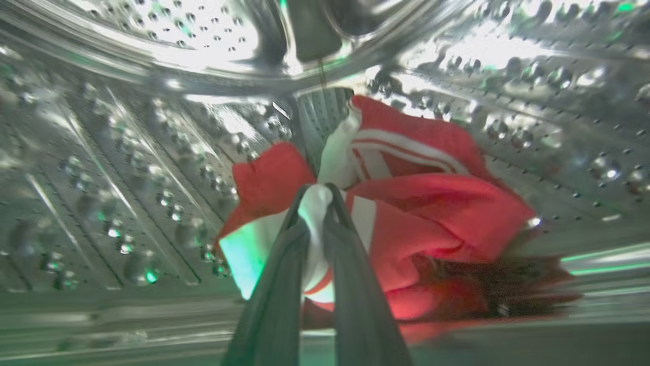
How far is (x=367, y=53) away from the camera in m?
0.282

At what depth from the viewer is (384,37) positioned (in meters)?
0.270
